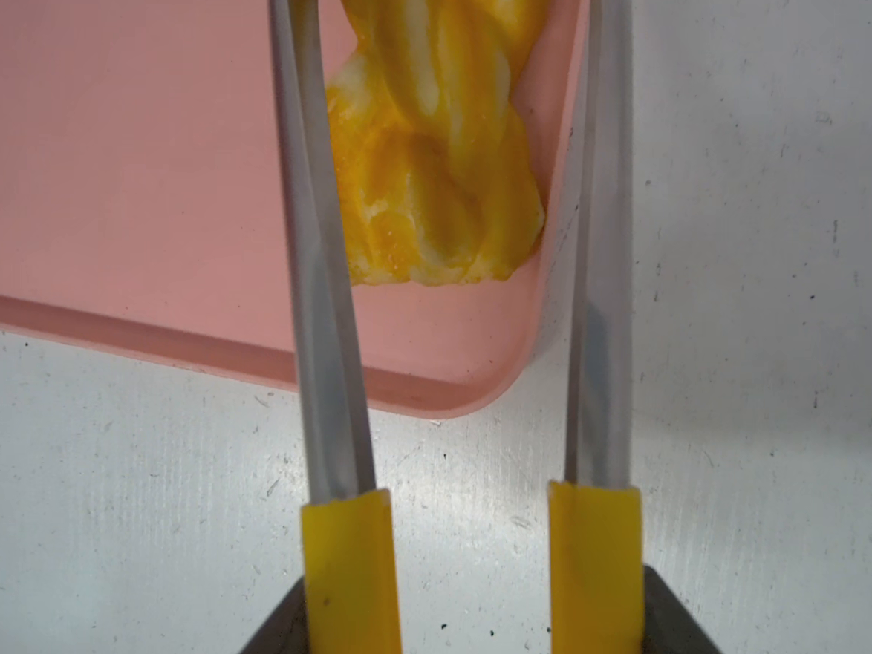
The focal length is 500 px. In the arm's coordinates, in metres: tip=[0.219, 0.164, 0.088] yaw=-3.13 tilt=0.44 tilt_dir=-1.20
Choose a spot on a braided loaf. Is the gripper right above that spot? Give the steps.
Braided loaf: at (442, 93)
Where the gripper would land: (486, 447)
Error right in the image ≈ -0.010 m
Error up in the image ≈ 0.100 m
Image right, in the arm's axes = (cos(yaw), sin(yaw)) = (cos(-3.13), sin(-3.13)) = (-1.000, -0.012)
Image up, in the arm's axes = (-sin(yaw), cos(yaw)) = (0.012, -1.000)
Move = error right × image right + error up × image up = -0.010 × (-1.000, -0.012) + 0.100 × (0.012, -1.000) = (0.011, -0.100) m
New position = tip + move = (0.219, 0.164) + (0.011, -0.100) = (0.230, 0.064) m
Length of the move = √(0.011² + (-0.100)²) = 0.101 m
Lined up (within 0.02 m)? 0.101 ≥ 0.02, so no
